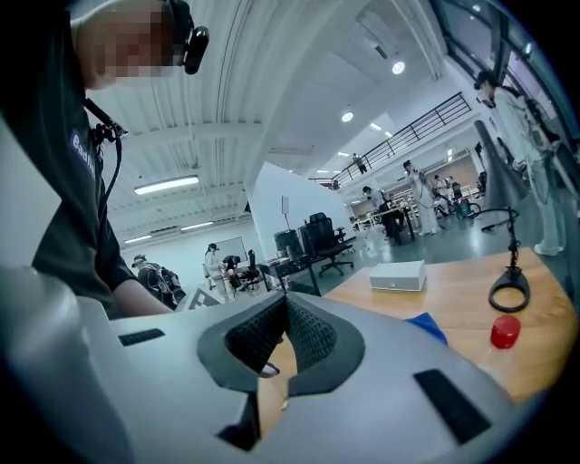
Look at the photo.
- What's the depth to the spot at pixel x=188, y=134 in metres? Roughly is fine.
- Maybe 1.3 metres.
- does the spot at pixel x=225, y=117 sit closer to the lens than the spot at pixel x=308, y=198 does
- Yes
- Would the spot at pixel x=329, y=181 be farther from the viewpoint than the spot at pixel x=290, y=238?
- Yes
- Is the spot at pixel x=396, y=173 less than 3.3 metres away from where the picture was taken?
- No
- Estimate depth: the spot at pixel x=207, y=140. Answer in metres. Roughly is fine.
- 1.7 metres.
